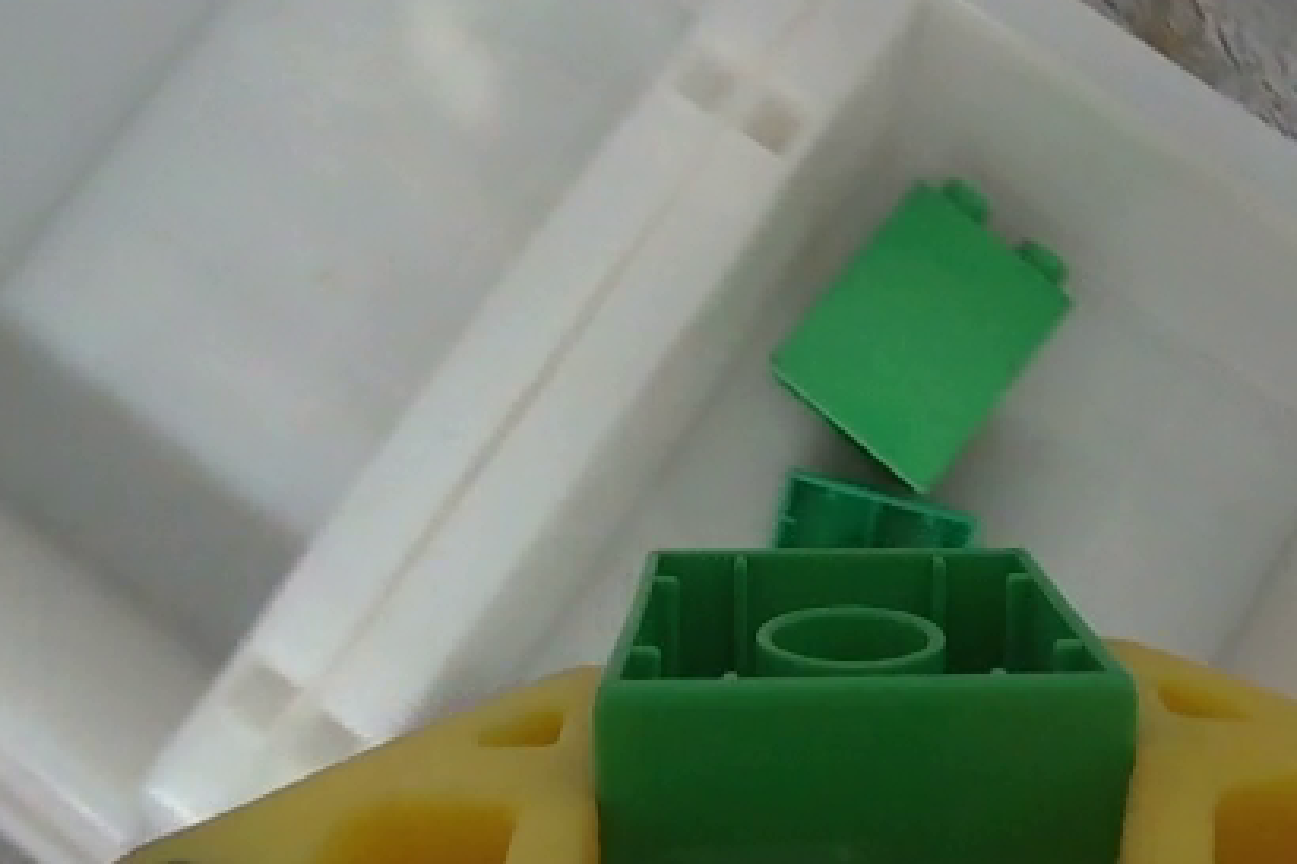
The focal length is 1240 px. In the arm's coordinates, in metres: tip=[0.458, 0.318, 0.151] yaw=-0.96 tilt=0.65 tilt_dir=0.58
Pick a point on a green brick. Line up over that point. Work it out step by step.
Green brick: at (865, 767)
Spot straight below the gripper: (847, 725)
Offset right in the picture ≈ 0.000 m
Offset up in the picture ≈ 0.001 m
Picture right, in the arm's axes = (cos(yaw), sin(yaw)) = (cos(-0.96), sin(-0.96)) = (0.574, -0.819)
Picture up, in the arm's axes = (-sin(yaw), cos(yaw)) = (0.819, 0.574)
Move = offset right * picture right + offset up * picture up = 0.000 * (0.574, -0.819) + 0.001 * (0.819, 0.574) = (0.001, 0.001) m
Goal = tip + move = (0.458, 0.318) + (0.001, 0.001) = (0.459, 0.319) m
Length of the move = sqrt(0.001^2 + 0.001^2) = 0.001 m
Already lined up (within 0.02 m)? 0.001 < 0.02, so yes
